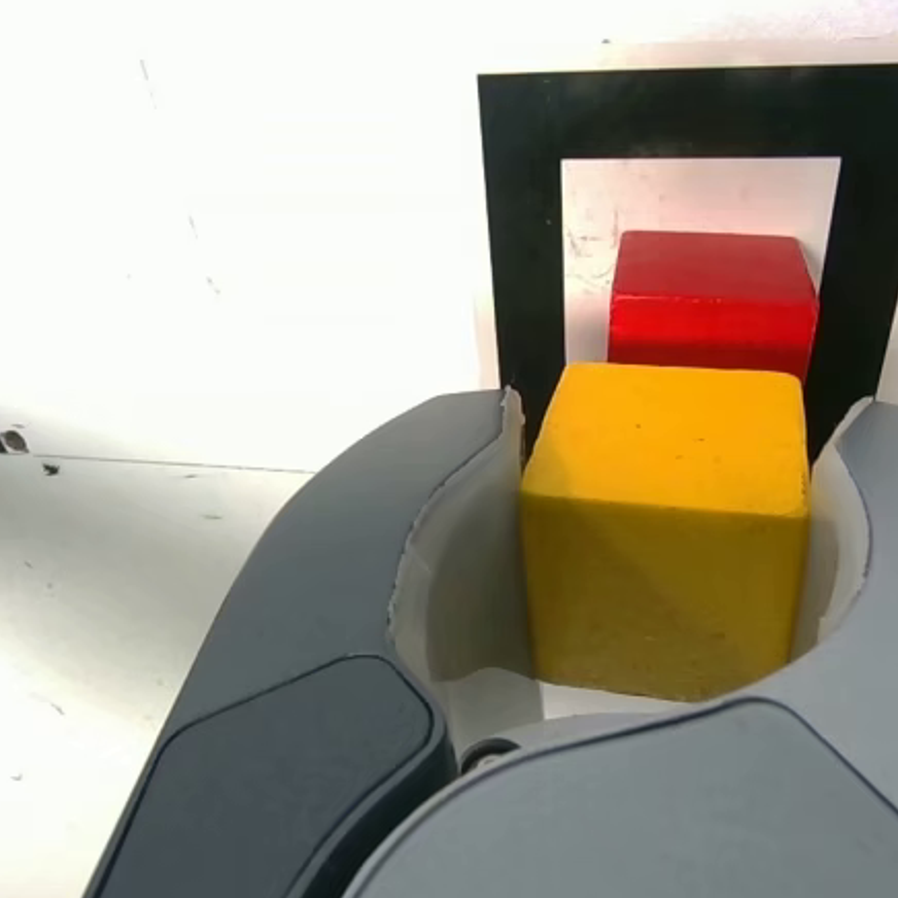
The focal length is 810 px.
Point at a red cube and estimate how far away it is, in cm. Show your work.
Pixel: (699, 301)
Edges: (611, 292), (817, 309)
Size in pixels = sqrt((817 - 611)^2 + (309 - 292)^2) = 207 px
Real size: about 3.9 cm
Distance = focal length * real size / size in pixels = 810 * 3.9 / 207 = 15.3 cm
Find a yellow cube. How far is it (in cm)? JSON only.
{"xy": [662, 503], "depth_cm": 10.8}
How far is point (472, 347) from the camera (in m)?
0.21
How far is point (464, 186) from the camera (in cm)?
19.0
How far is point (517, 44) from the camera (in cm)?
17.0
